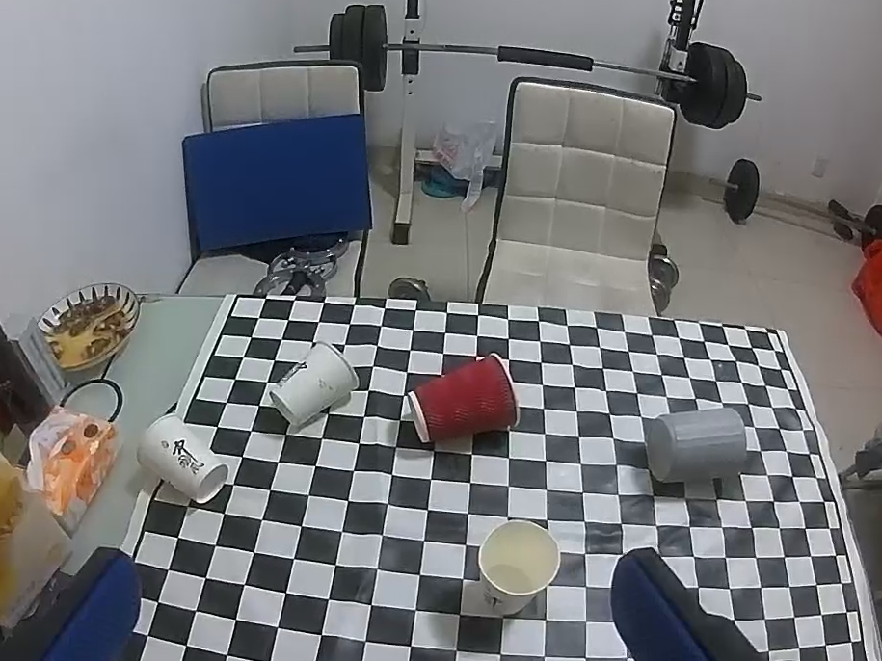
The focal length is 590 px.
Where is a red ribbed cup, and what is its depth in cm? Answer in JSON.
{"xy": [463, 399], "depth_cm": 66.1}
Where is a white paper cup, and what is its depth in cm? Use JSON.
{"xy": [519, 568], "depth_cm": 51.8}
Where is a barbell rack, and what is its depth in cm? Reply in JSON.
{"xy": [543, 60], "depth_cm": 183.3}
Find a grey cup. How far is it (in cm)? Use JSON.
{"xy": [697, 445], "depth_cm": 59.9}
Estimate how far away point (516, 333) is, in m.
0.822
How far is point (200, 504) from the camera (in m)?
0.656
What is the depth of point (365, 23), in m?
1.750
